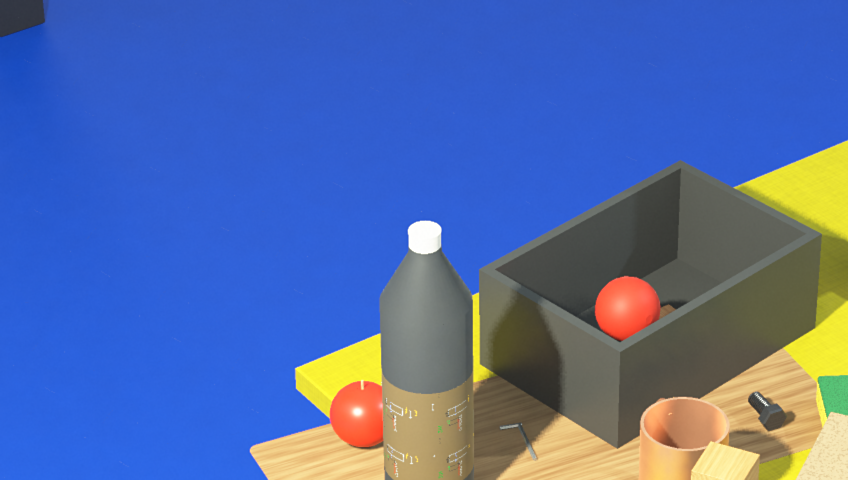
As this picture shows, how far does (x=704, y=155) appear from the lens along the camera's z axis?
4.738 metres

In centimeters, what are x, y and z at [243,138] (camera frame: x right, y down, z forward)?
(-29.2, -16.4, 480.2)

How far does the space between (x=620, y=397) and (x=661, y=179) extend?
0.323 metres

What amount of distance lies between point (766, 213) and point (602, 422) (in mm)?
308

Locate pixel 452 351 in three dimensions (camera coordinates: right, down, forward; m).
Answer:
(0.027, 0.104, 2.782)

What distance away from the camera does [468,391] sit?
2828 mm

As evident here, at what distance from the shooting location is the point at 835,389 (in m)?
3.003

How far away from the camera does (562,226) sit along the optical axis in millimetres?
3098

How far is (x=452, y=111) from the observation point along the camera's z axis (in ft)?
15.952

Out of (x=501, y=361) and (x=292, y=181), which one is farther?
(x=292, y=181)

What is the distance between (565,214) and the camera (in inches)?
181.19

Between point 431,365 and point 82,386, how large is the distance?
155.1cm

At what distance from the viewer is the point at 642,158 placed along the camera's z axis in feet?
15.531

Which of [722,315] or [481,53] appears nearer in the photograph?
[722,315]

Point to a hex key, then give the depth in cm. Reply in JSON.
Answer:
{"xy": [523, 435], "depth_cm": 299.3}

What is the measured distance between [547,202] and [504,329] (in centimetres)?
159.9

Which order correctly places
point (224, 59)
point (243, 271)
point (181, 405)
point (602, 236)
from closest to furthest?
point (602, 236) < point (181, 405) < point (243, 271) < point (224, 59)

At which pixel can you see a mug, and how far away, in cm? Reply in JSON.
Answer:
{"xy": [678, 436], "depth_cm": 289.7}

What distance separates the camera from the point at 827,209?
333.6cm
